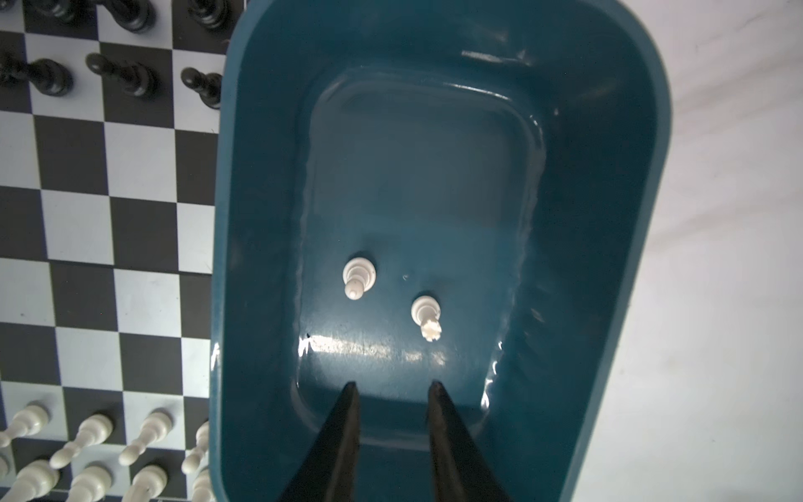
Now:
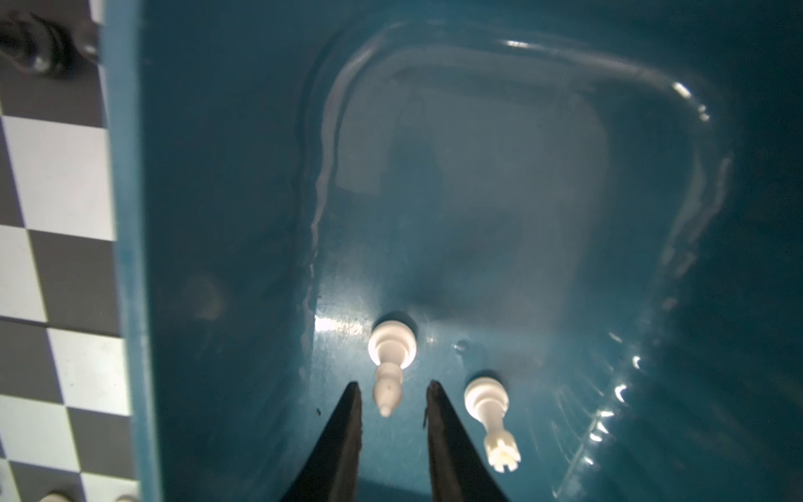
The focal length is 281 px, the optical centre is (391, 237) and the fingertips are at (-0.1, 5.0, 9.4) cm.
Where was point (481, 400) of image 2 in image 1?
[421, 307]
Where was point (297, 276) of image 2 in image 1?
[294, 226]
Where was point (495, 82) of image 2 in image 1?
[414, 100]
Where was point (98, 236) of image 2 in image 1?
[162, 200]
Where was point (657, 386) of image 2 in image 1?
[530, 287]
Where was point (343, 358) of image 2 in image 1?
[324, 289]
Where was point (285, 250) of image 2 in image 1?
[287, 204]
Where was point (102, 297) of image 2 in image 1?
[157, 243]
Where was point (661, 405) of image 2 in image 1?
[533, 298]
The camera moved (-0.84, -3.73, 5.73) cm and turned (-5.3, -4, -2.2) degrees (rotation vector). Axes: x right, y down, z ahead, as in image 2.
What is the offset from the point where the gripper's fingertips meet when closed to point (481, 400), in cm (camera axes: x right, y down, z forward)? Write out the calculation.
In image 1: (421, 307)
Lens distortion: small
With the camera's turn undone = (421, 307) rotated by (5.3, 4, 2.2) degrees = (438, 282)
Disparity in y = 282 - 400 = -118 px
Pixels from centre = 282 - 237 = 45 px
Depth = (focal length * move down - pixels from centre * move ahead) / disparity = (281 * (-3.73) - 45 * 5.73) / (-118) = (-1048.13 - 257.85) / (-118) = -1305.98 / (-118) = 11.1 cm
Right of the camera ≈ 3.6 cm
Down from the camera ≈ 6.0 cm
Offset = (right, down, depth) - fingertips = (3.6, 6.0, 11.1) - (-0.1, 5.0, 9.4) = (3.7, 1.0, 1.7) cm
Between the fingers? maybe
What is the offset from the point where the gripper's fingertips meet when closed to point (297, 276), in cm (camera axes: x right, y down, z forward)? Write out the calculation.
In image 1: (294, 226)
Lens distortion: small
With the camera's turn undone = (294, 226) rotated by (5.3, 4, 2.2) degrees = (316, 197)
Disparity in y = 197 - 276 = -79 px
Pixels from centre = 197 - 237 = -40 px
Depth = (focal length * move down - pixels from centre * move ahead) / disparity = (281 * (-3.73) - (-40) * 5.73) / (-79) = (-1048.13 - (-229.2)) / (-79) = -818.93 / (-79) = 10.4 cm
Right of the camera = (x - centre x) * depth / focal length = (297 - 391) * 10.4 / 281 = -3.5 cm
Down from the camera = (y - centre y) * depth / focal length = (276 - 237) * 10.4 / 281 = 1.4 cm
Offset = (right, down, depth) - fingertips = (-3.5, 1.4, 10.4) - (-0.1, 5.0, 9.4) = (-3.4, -3.6, 1.0) cm
Between the fingers? no
